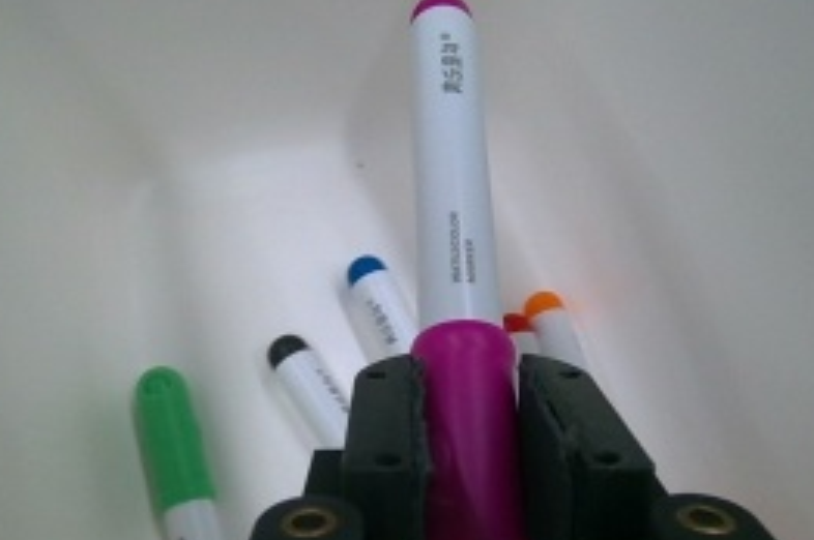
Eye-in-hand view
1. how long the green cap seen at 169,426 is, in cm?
4.2 cm
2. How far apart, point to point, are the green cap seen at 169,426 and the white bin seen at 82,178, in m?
0.090 m
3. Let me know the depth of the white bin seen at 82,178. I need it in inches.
8.8 in
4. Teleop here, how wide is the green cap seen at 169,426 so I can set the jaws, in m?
0.018 m
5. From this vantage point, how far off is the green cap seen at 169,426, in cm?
20.5 cm
